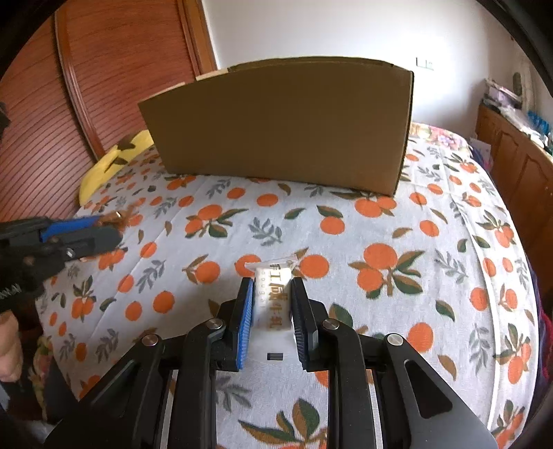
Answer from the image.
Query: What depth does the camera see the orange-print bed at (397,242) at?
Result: 148 millimetres
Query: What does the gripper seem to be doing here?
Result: It seems to be picking up or holding a small whitish packet between its fingers.
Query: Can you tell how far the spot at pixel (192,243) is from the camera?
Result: 182 millimetres
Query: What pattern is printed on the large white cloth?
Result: Orange dots with leafy sprigs
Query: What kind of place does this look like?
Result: A room in a home
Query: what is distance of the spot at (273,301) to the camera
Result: 107 millimetres
